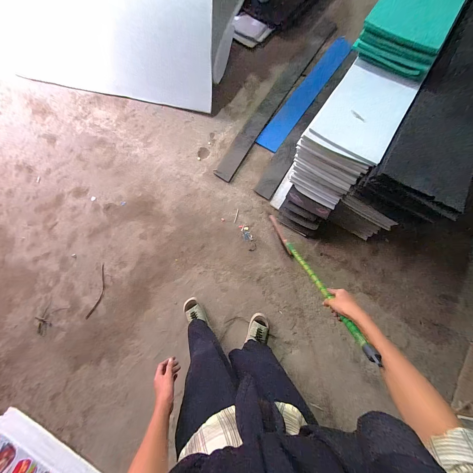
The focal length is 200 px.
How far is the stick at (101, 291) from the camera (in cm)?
114.0
